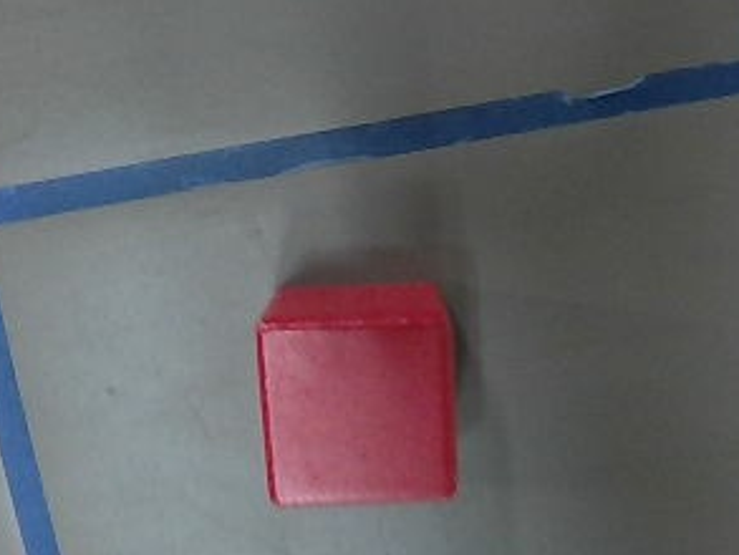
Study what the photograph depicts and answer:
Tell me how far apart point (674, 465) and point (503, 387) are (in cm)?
5.8

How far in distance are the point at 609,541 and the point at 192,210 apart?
160 millimetres

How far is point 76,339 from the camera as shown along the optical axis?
0.34m

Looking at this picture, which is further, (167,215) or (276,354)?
(167,215)

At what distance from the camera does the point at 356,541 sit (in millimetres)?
354

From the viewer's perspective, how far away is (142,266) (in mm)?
342

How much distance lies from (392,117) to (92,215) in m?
0.09

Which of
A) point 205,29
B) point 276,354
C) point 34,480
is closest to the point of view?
point 276,354

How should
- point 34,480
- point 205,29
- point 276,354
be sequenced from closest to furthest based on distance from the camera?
1. point 276,354
2. point 205,29
3. point 34,480

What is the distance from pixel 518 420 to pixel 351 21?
0.12 m

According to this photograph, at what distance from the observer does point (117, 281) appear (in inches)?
13.48

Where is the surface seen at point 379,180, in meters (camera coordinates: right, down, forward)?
(0.003, -0.028, 0.336)

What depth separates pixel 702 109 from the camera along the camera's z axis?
331 millimetres

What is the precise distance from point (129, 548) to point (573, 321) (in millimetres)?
151

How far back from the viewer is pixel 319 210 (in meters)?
0.34

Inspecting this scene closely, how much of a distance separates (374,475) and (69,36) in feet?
0.49

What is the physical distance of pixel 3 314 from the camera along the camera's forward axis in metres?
0.34

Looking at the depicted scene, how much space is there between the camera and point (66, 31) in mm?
331

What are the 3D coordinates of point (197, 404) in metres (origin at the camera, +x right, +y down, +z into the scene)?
(-0.051, 0.038, 0.348)

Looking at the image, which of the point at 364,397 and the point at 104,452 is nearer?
the point at 364,397

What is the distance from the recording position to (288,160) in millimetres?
336

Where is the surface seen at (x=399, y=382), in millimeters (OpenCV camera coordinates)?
(8, 26, 293)

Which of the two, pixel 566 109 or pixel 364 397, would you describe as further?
pixel 566 109
